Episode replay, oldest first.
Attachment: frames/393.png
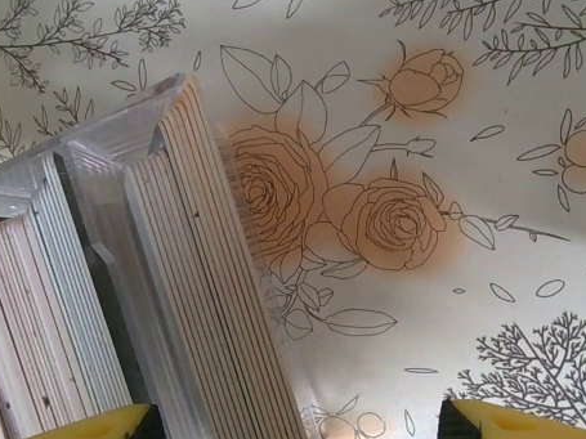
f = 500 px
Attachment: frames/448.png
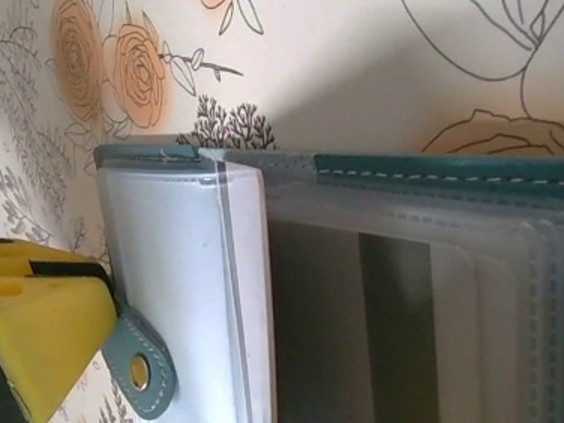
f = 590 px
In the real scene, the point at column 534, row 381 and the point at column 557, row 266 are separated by 14 millimetres, point to point.
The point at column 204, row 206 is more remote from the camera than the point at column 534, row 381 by 50 millimetres.
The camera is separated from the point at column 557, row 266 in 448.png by 64 millimetres.
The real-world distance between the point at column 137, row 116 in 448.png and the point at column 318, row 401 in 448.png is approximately 95 millimetres.
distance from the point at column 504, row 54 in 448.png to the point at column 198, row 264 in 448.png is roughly 73 millimetres
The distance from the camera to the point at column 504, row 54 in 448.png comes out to 75 millimetres.
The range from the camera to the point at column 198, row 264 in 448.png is 124 millimetres.
